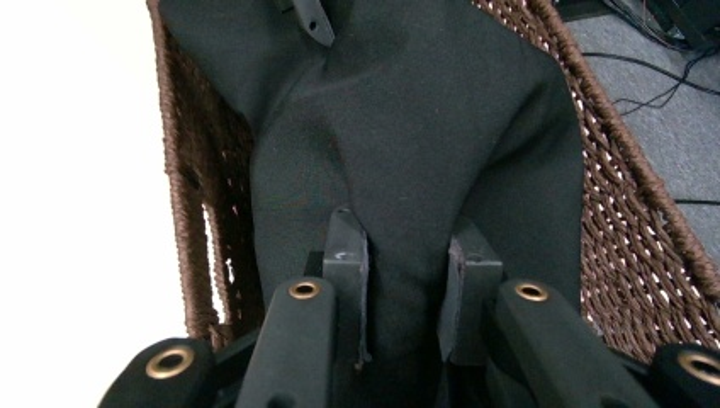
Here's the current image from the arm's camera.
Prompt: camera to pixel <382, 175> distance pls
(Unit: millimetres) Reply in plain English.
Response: Pixel <382, 175> is at a depth of 84 mm.

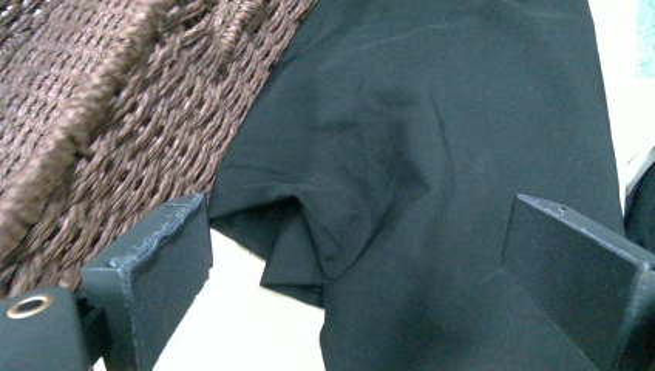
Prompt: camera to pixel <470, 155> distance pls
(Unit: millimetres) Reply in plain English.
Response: Pixel <470, 155> is at a depth of 178 mm.

